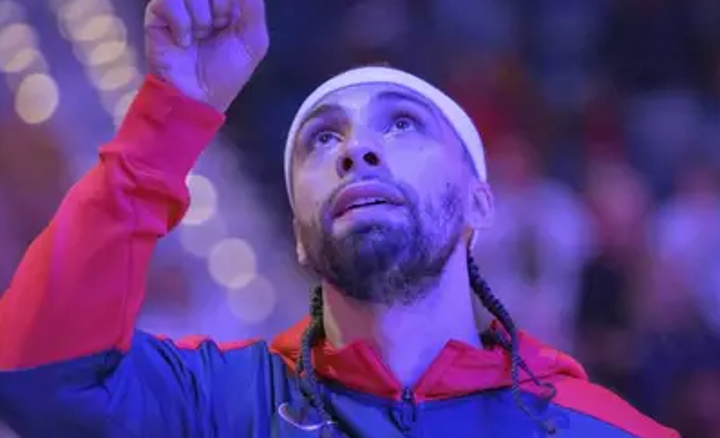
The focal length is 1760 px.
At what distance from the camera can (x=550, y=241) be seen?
774 centimetres

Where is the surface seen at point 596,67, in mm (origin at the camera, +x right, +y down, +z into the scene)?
(1200, -768, 8919)

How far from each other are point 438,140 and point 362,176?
23cm

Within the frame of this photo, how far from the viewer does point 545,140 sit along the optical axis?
8459mm

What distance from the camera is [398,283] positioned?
2801mm

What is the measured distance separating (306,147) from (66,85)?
6.02 meters

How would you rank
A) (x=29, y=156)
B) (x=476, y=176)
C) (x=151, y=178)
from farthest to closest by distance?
(x=29, y=156)
(x=476, y=176)
(x=151, y=178)

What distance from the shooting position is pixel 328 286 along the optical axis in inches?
115

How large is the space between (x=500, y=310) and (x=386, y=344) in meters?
0.25

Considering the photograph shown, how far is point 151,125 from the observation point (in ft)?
8.39

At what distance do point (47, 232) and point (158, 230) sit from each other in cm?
16

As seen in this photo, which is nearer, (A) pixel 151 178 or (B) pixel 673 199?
(A) pixel 151 178

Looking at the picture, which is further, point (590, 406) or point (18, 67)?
point (18, 67)

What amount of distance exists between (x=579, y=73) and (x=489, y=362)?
20.7 feet

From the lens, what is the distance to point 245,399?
2797mm

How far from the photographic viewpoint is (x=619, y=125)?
8399 mm

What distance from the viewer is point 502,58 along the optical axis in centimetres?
876

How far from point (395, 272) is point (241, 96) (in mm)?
6432

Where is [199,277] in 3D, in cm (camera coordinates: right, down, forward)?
(-73, 27, 807)

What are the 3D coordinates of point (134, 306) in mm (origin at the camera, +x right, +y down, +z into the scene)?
(-323, 126, 2529)

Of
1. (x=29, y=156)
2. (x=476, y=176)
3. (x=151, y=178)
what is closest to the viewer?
(x=151, y=178)

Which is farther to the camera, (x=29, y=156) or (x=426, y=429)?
(x=29, y=156)

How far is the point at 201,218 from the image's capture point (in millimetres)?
8274
